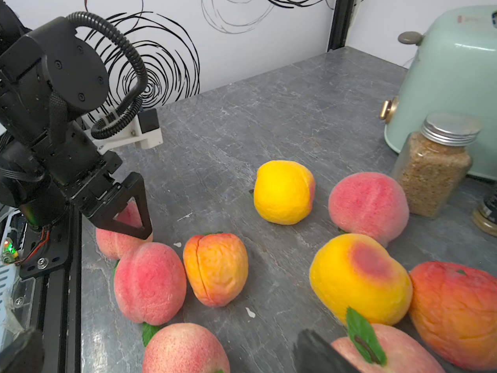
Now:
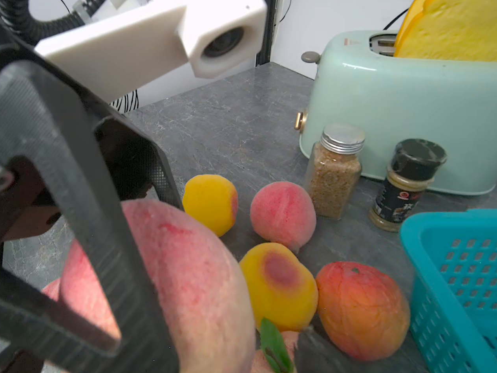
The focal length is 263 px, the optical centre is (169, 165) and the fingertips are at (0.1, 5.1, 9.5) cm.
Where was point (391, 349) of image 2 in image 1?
out of view
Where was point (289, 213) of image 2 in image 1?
[379, 205]
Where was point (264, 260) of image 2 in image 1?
[351, 249]
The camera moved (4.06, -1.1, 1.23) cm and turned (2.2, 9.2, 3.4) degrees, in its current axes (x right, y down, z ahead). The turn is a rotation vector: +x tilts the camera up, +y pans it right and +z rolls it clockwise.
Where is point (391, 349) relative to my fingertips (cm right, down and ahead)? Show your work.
Same point in image 1: out of view, so can't triangulate
Depth: about 21.3 cm
Right of the camera: about 18.1 cm
Down from the camera: about 13.9 cm
From the fingertips = (right, down, depth) - fingertips = (18.1, 13.9, 21.3) - (0.1, 5.1, 9.5) = (18.0, 8.8, 11.8) cm
Between the fingers? no
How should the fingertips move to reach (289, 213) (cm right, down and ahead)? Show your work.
Same point in image 1: (379, 205)
Lens distortion: small
With the camera's turn undone = (379, 205) rotated by (-2.2, -9.2, -3.4) degrees = (320, 201)
Parallax in x = 320 - 289 = 31 px
Pixels from centre = 320 - 169 = 151 px
Depth = (focal length * move right - pixels from centre * move ahead) / parallax = (263 * 4.06 - 151 * 1.23) / 31 = (1067.78 - 185.73) / 31 = 882.05 / 31 = 28.5 cm
Right of the camera: about 13.1 cm
Down from the camera: about 4.9 cm
From the fingertips = (right, down, depth) - fingertips = (13.1, 4.9, 28.5) - (0.1, 5.1, 9.5) = (13.0, -0.2, 19.0) cm
Between the fingers? no
